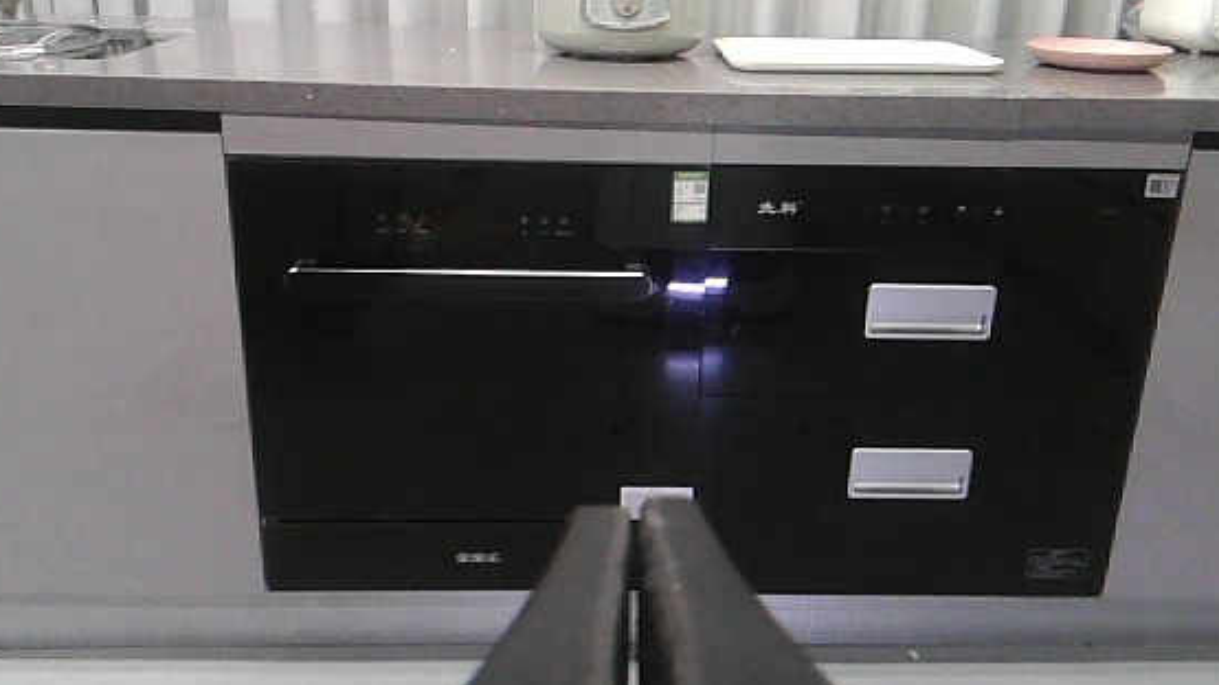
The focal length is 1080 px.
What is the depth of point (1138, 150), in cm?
133.6
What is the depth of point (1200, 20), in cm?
170.5
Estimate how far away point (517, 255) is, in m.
1.362
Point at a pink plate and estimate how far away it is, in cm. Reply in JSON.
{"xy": [1070, 51], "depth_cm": 153.0}
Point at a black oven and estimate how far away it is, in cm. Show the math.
Position in the image: (879, 363)
Edges: (246, 371), (1140, 384)
Apparent size = sqrt((1140 - 246)^2 + (384 - 371)^2) = 894 px
Physical size ≈ 117.0 cm
Distance = focal length * physical size / apparent size = 1080 * 117.0 / 894 = 141.3 cm
